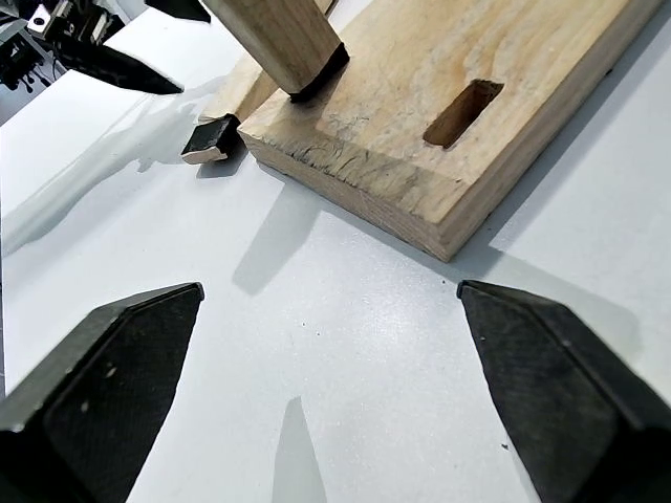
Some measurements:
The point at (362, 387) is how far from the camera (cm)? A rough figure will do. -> ~12 centimeters
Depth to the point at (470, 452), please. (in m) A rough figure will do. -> ~0.10 meters
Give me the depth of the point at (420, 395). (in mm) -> ~108 millimeters
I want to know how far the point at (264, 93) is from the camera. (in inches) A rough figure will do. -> ~9 inches
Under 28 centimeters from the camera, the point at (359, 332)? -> yes
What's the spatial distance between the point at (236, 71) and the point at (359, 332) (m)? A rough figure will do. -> ~0.22 meters
